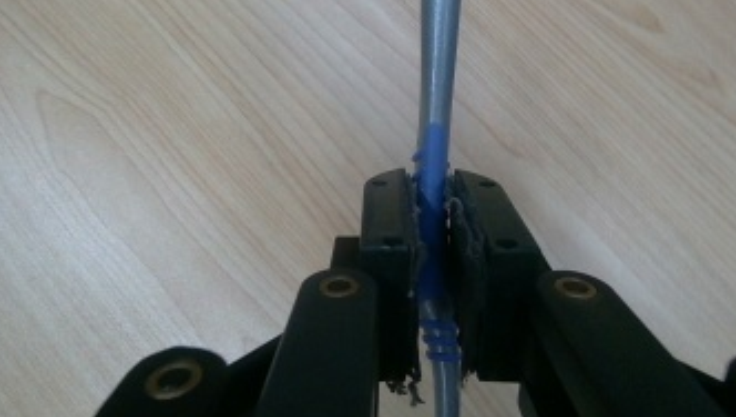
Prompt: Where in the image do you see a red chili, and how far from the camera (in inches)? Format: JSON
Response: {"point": null, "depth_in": null}

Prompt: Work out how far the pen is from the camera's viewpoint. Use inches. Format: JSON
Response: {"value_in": 3.4}

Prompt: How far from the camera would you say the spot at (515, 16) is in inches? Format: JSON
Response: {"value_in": 8.3}

